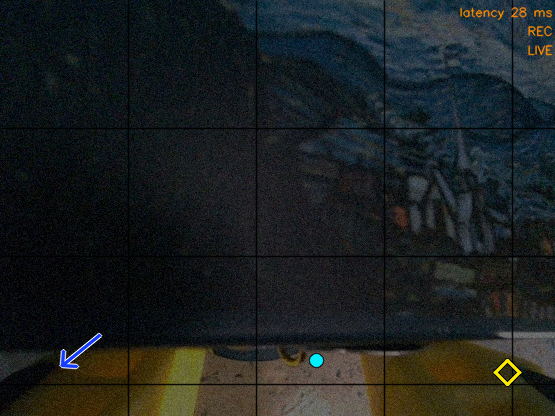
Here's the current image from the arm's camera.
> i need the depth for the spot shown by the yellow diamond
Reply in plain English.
2.4 inches from the camera.
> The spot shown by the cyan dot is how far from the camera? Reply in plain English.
It's about 4.5 inches away.
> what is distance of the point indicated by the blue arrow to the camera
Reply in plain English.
2.5 inches, roughly.
